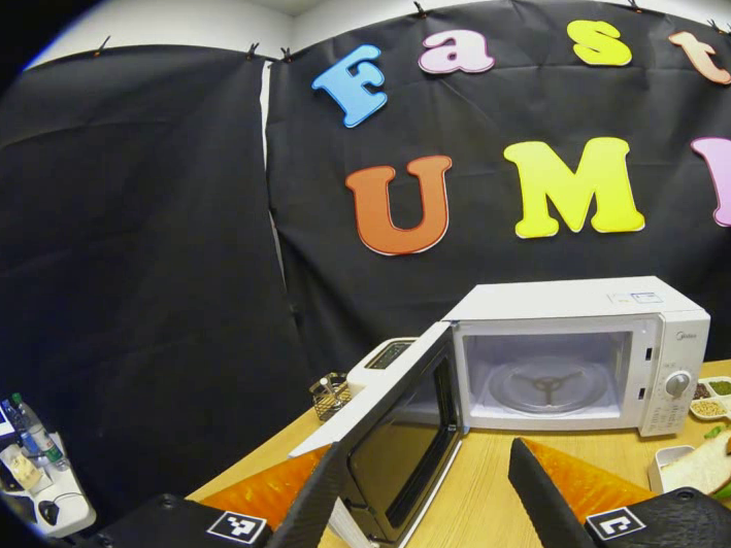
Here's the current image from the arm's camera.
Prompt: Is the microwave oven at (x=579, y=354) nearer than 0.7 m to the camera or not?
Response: yep

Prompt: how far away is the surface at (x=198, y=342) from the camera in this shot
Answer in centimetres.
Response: approximately 81 cm

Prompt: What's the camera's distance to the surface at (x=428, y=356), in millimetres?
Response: approximately 380 mm

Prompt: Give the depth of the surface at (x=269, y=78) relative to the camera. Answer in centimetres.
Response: approximately 97 cm

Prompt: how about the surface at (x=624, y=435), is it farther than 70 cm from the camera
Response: nope

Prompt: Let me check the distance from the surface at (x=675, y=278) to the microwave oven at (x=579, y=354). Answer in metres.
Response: approximately 0.39 m

